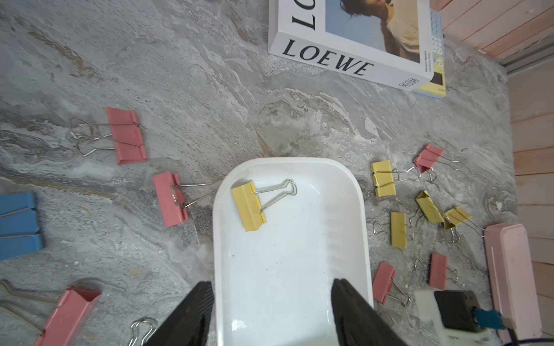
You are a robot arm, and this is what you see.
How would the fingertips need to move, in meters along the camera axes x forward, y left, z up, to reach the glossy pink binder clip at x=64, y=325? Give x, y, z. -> (0.072, 0.179, -0.069)
